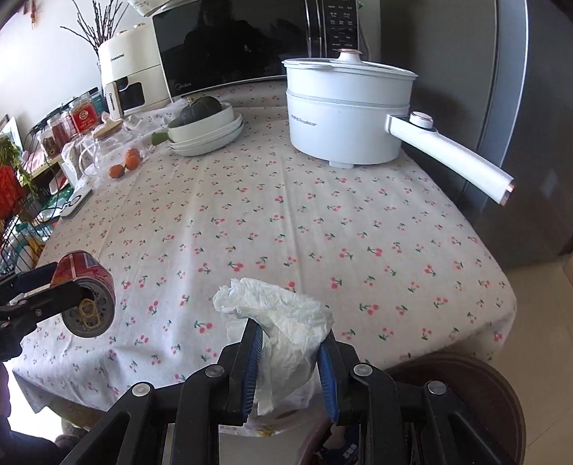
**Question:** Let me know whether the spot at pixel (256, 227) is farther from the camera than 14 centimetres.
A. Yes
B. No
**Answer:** A

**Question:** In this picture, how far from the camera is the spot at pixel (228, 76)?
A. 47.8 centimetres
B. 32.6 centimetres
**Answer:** A

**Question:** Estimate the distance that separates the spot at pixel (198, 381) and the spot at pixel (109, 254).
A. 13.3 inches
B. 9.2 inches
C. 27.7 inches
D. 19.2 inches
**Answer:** A

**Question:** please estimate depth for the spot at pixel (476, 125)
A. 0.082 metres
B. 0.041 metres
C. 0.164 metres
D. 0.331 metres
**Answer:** D

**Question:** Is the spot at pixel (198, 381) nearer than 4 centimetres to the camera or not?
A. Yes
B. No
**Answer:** B

